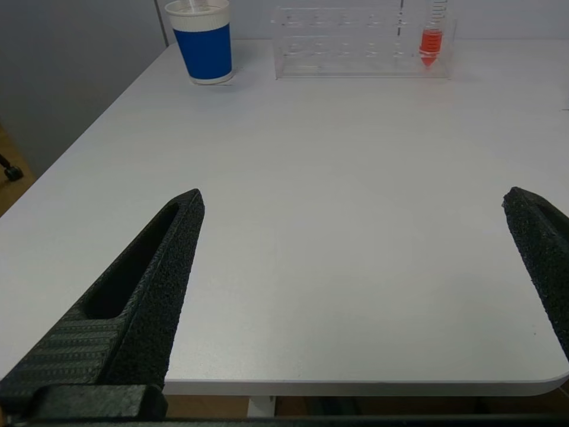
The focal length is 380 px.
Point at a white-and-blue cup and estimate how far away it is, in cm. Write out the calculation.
Pixel: (200, 33)
Endpoints: (178, 43), (230, 40)
Size in the image = √((230 - 178)² + (43 - 40)²) = 52 px
Physical size ≈ 6.5 cm
Distance = focal length × physical size / size in the image = 380 × 6.5 / 52 = 47.5 cm
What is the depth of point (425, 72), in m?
0.533
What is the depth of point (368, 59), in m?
0.524
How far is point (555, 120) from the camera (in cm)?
43.3
